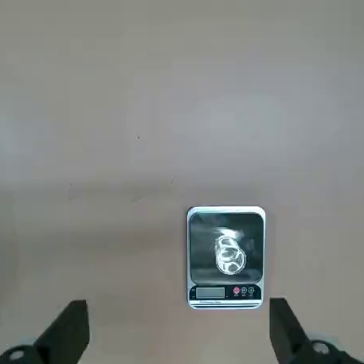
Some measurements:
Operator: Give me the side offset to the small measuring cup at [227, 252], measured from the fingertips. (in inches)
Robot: right 2.4in
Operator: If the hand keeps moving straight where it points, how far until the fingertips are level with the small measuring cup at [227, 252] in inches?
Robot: 15.9in
